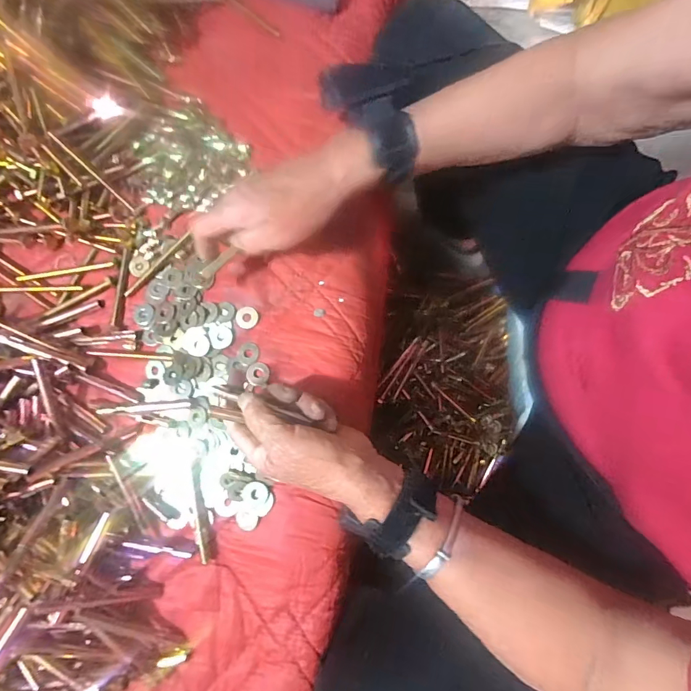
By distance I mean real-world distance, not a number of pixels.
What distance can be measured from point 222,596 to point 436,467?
1.488 feet

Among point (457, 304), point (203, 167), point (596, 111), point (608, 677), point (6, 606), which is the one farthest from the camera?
point (457, 304)

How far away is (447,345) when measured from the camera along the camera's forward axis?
65.5cm

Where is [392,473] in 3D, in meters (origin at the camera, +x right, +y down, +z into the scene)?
(0.035, 0.096, 0.302)

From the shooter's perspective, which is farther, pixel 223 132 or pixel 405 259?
pixel 405 259

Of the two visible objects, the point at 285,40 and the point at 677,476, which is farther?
the point at 285,40

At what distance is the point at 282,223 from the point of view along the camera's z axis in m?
0.306

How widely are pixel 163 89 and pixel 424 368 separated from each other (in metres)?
0.490

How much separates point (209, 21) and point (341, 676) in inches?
26.63

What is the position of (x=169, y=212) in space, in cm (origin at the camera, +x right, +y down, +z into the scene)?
(-18.4, -13.9, 42.0)

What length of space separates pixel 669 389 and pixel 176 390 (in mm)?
385

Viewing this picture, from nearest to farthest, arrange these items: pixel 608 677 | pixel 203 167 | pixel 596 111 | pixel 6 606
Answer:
1. pixel 608 677
2. pixel 596 111
3. pixel 6 606
4. pixel 203 167

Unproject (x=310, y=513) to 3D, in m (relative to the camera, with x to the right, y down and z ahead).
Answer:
(-0.031, 0.147, 0.354)

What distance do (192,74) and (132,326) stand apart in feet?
0.975

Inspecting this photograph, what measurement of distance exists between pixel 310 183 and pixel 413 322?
41.0 centimetres

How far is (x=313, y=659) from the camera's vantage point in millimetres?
333

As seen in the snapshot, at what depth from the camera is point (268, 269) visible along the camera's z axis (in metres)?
0.400

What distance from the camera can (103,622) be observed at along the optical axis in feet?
1.097

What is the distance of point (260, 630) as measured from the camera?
1.121 ft

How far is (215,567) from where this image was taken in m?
0.355

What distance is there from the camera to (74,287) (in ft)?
1.361

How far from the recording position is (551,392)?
15.07 inches

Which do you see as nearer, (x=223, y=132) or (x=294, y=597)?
(x=294, y=597)
